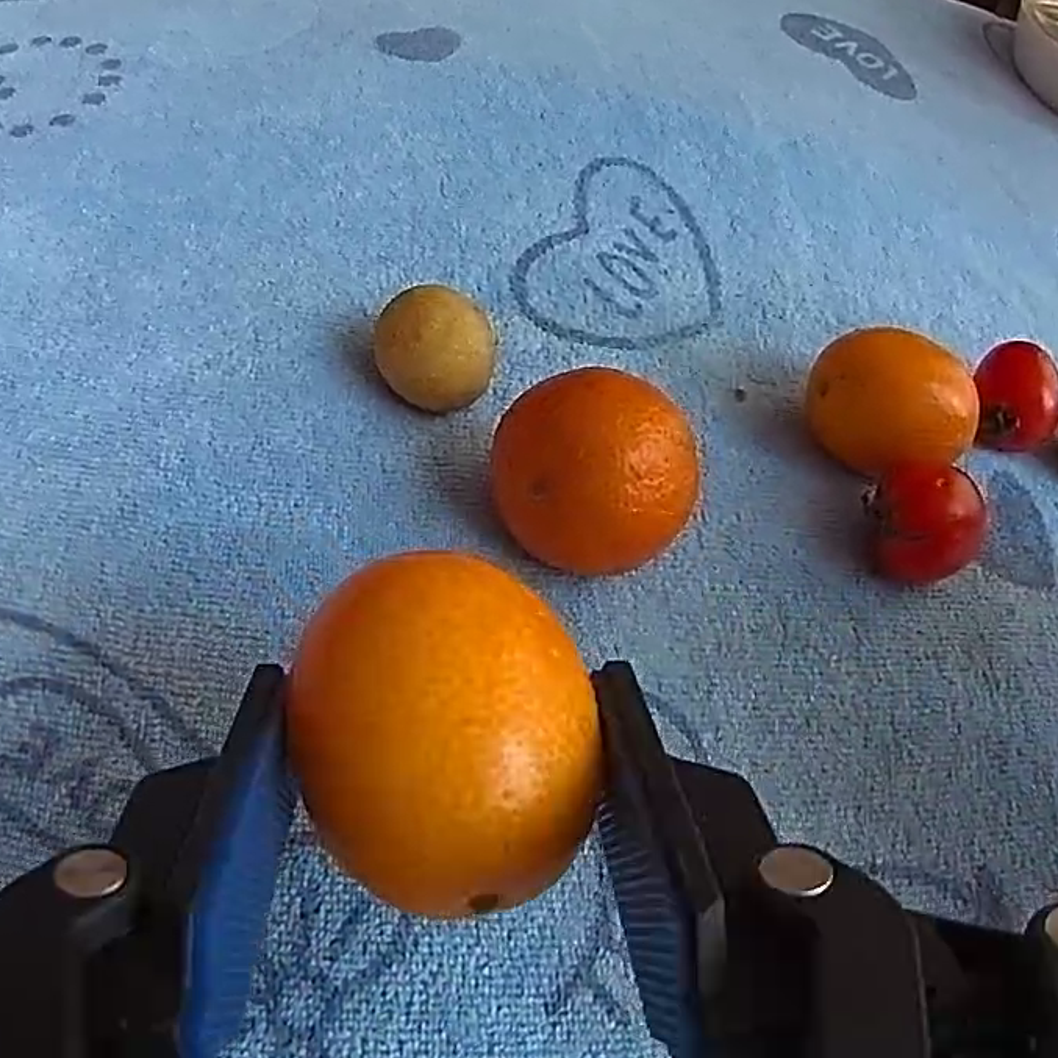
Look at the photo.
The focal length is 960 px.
Q: If you're looking at the dark fruit near (1019, 389) in the image and want to look at the orange near (438, 693) next, which way do you shift your gaze, right or left?
A: left
Q: Would you need to subtract from the dark fruit near (1019, 389)'s x-coordinate to reach the centre's x?
A: yes
Q: In top-left-origin pixel coordinates, is the y of the dark fruit near (1019, 389) minus the y of the orange near (438, 693) positive or negative?
A: negative
Q: If someone wrongly assumed the orange near (438, 693) and the dark fruit near (1019, 389) were equally far from the camera, would they underestimate or overestimate how big the dark fruit near (1019, 389) is compared with the orange near (438, 693)?
A: underestimate
Q: If a loop walks image rows from top to bottom, which of the dark fruit near (1019, 389) or the orange near (438, 693) does it hit first?
A: the dark fruit
